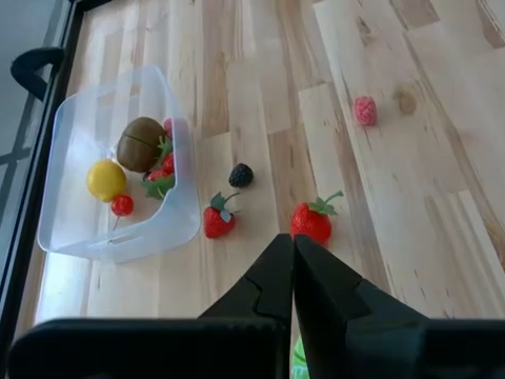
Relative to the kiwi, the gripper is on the right.
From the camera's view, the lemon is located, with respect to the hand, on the left.
